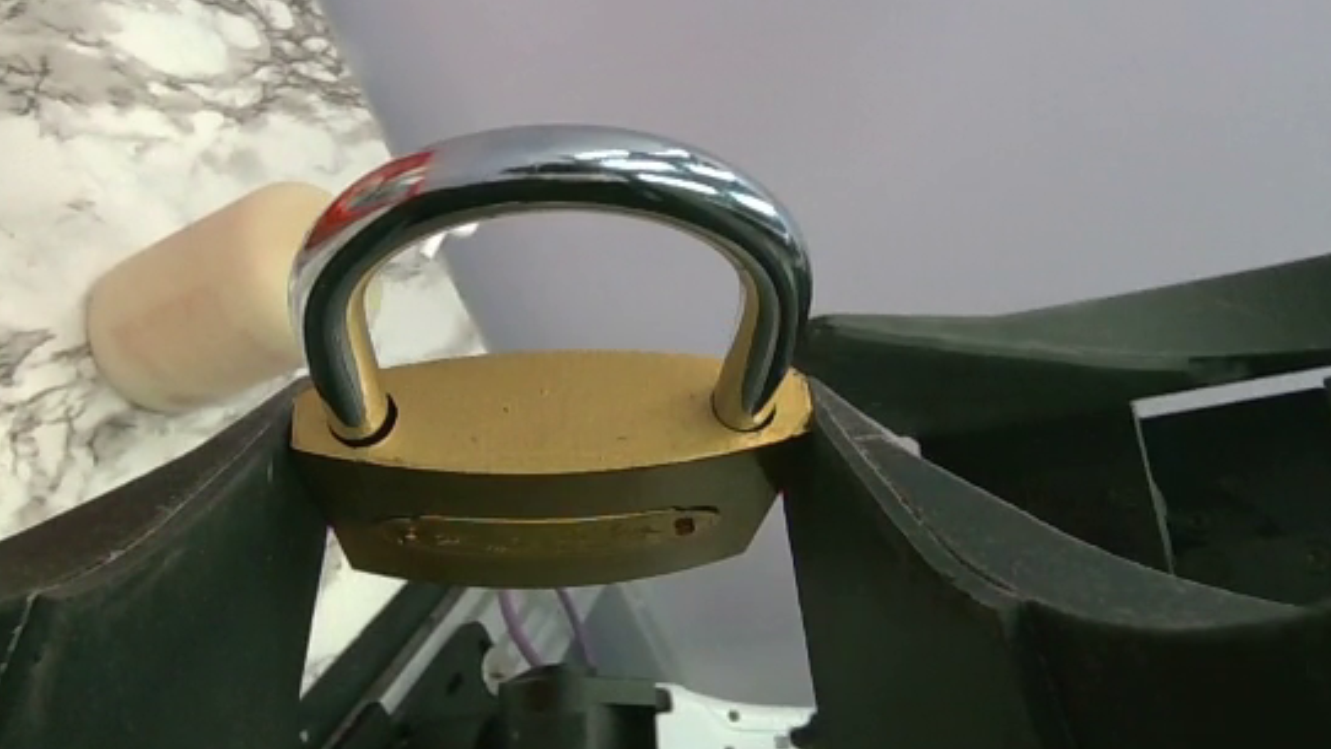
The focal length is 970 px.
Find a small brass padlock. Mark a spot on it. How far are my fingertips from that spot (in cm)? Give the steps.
Where the fingertips would meet: pixel (562, 403), depth ≈ 14.9 cm
Small brass padlock: pixel (507, 467), depth ≈ 11.8 cm
Forward = object depth - fingertip depth = 11.8 - 14.9 = -3.1 cm
Right of the fingertips ≈ -0.5 cm
Down from the fingertips ≈ 0.4 cm
Total distance = √(forward² + right² + down²) = √((-3.1)² + (-0.5)² + 0.4²) = 3.2 cm
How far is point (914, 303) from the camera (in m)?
0.636
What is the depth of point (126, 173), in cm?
47.7
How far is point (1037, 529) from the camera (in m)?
0.088
